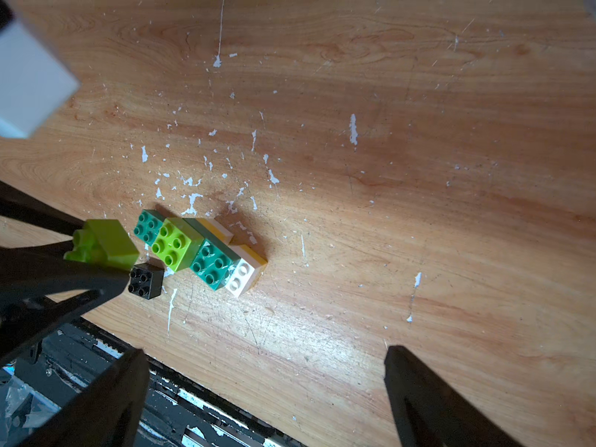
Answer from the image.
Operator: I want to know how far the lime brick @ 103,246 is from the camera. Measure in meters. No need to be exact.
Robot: The depth is 0.14m.
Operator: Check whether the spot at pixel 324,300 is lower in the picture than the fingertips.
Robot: No.
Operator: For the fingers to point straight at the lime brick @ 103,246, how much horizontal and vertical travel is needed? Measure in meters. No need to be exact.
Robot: Roughly 0.09m to the left and 0.01m up.
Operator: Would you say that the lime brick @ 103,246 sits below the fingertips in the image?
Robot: No.
